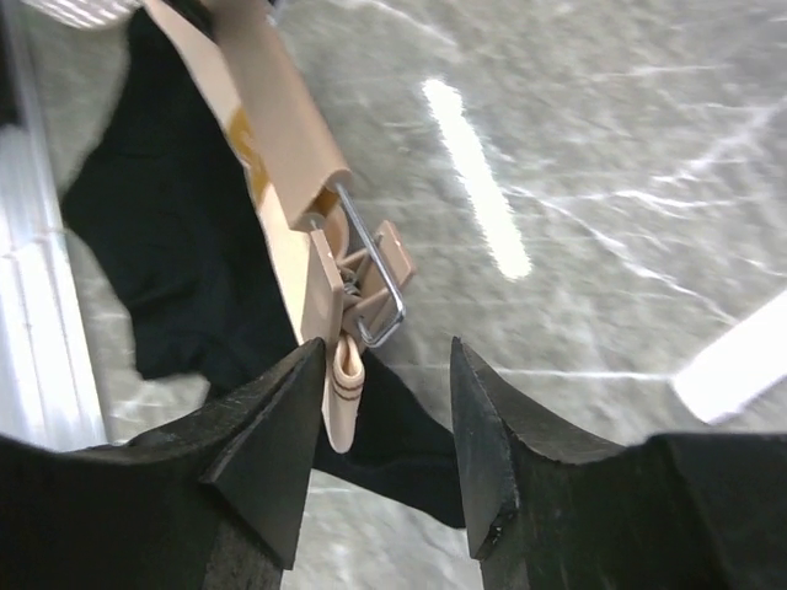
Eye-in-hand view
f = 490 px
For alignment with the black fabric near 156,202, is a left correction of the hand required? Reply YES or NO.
YES
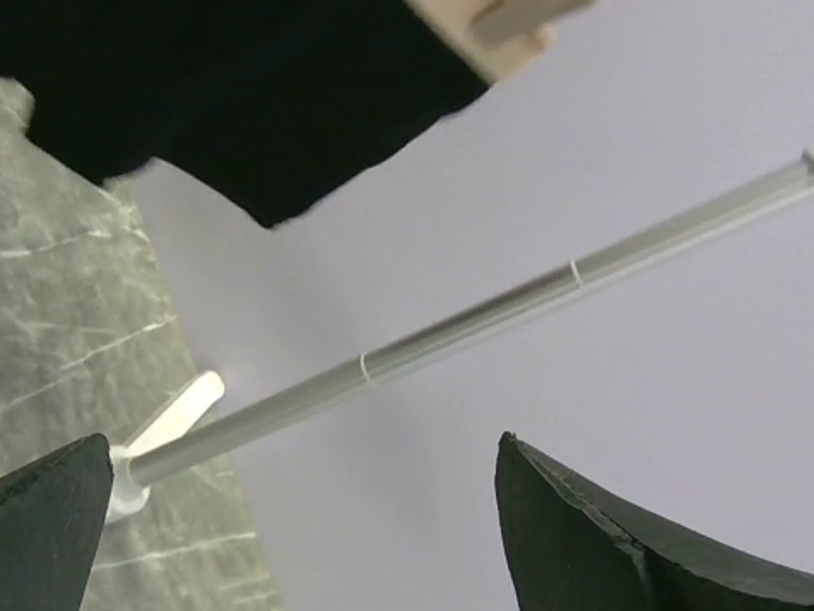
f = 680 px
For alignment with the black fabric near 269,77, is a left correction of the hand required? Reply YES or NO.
YES
